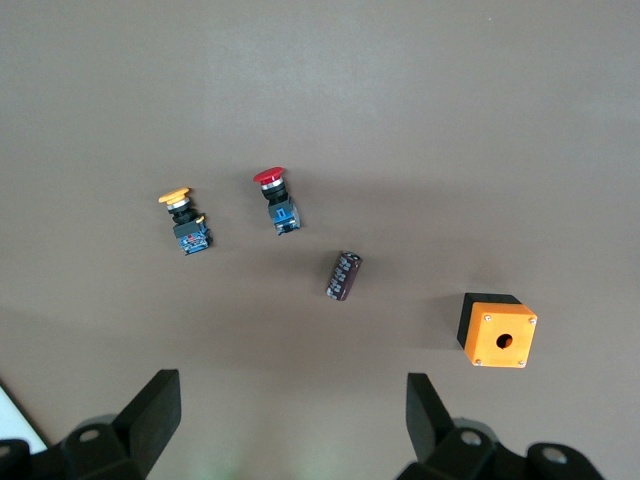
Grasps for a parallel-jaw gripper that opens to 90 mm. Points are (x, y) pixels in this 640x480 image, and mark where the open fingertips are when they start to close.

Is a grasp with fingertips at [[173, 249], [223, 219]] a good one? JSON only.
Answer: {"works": true}

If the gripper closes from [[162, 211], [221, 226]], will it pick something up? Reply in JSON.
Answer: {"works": true}

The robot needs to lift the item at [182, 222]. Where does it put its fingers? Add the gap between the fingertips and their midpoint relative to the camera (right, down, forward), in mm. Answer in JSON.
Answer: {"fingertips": [[169, 225], [212, 212]], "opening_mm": 59, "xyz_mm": [-170, -29, 501]}

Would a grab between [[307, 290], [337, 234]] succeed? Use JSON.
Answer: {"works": false, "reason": "misses"}

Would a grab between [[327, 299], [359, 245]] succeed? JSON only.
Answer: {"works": true}

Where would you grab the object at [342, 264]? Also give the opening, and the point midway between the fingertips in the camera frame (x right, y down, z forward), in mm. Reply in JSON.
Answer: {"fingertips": [[326, 267], [360, 279]], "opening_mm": 49, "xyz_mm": [28, 43, 526]}

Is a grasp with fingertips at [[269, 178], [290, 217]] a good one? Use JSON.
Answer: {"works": false, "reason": "too_narrow"}

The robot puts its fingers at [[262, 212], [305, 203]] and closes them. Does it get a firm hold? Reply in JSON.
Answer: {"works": true}

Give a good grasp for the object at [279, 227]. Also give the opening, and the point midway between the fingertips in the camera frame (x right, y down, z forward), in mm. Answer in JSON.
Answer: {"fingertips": [[261, 204], [298, 192]], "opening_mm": 50, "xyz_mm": [-54, -54, 494]}

